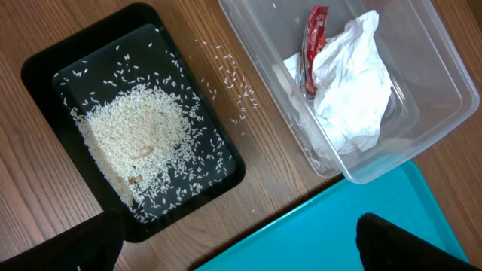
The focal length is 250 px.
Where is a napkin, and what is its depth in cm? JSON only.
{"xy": [354, 83], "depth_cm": 32.7}
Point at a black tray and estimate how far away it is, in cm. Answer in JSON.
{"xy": [45, 68], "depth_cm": 32.4}
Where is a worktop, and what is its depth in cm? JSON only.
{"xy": [263, 150], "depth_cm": 36.4}
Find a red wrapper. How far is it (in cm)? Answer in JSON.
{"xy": [312, 45], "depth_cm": 34.1}
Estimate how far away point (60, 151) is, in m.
0.331
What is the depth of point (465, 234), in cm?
39.8
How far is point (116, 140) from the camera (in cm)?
34.1
